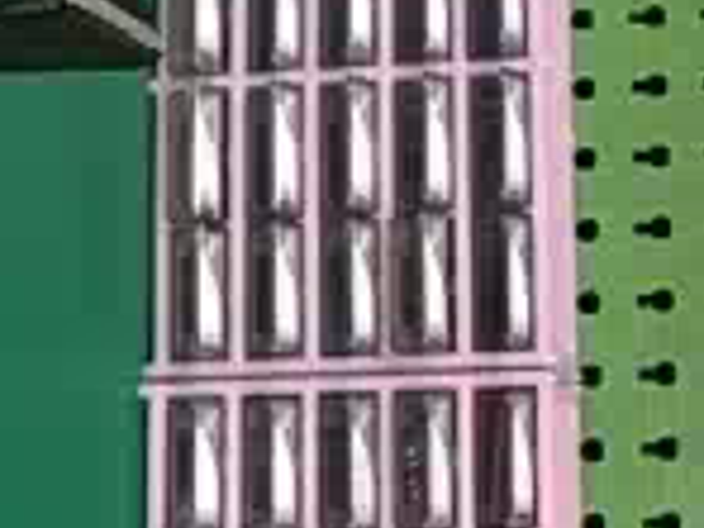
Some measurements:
Report the depth value at the spot at pixel (568, 278). Measure in cm. Tell me briefly.
Looks like 64.4 cm.
how much deeper in the frame is the spot at pixel (644, 240) than the spot at pixel (16, 92)
Measure in cm. Tell me briefly.
Roughly 15.2 cm farther from the camera.
Estimate the distance between the camera and the spot at pixel (187, 173). Measure in cm. Tell me briefly.
60.4 cm, roughly.
what depth is the spot at pixel (173, 354) at
Measure in cm. Answer in a sentence.
That's 59.8 cm.
Camera distance of the spot at pixel (321, 35)? Measure in cm. Tell me briefly.
Looks like 60.4 cm.
